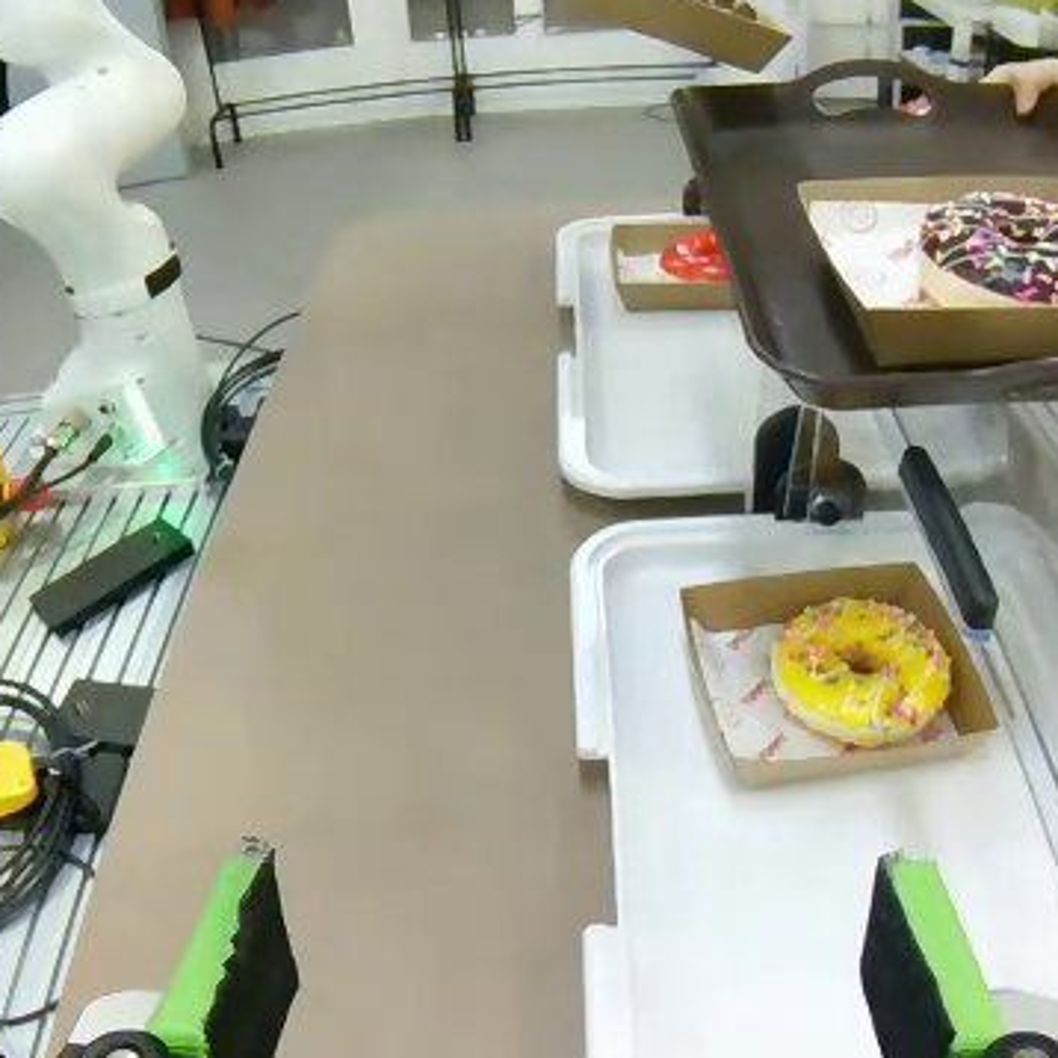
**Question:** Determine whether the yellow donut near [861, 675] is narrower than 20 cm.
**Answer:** yes

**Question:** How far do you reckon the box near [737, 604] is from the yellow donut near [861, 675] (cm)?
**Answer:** I'd say 8.7 cm.

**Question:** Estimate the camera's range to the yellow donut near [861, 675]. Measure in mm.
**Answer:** The yellow donut near [861, 675] sits about 541 mm away.

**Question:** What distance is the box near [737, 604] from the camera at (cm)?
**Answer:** Maybe 59.7 cm.

